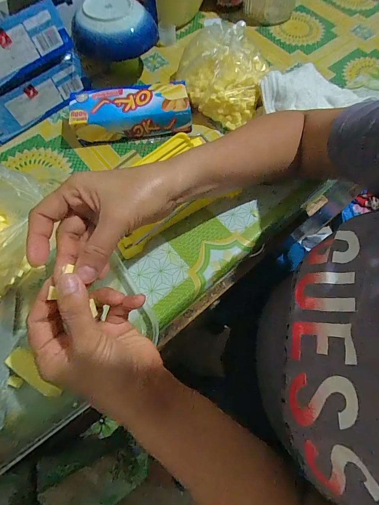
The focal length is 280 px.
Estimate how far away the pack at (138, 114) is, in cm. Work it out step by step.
Edge pixels: (68, 119), (191, 106)
Physical span: about 19.5 cm
Span in the image = sqrt((191 - 68)^2 + (119 - 106)^2) = 124 px
Depth = focal length * physical span / span in the image = 280 * 19.5 / 124 = 44.0 cm
